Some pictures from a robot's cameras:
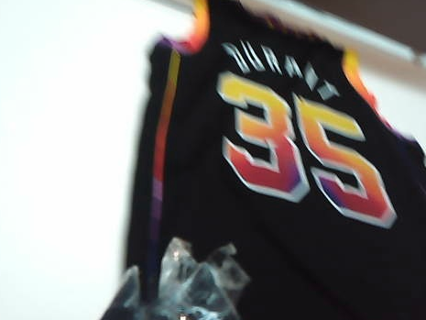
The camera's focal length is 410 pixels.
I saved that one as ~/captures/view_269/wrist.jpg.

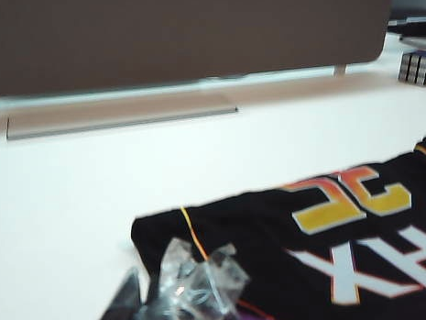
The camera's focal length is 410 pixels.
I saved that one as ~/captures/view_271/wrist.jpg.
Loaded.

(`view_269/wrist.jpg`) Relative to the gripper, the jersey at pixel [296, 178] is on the right.
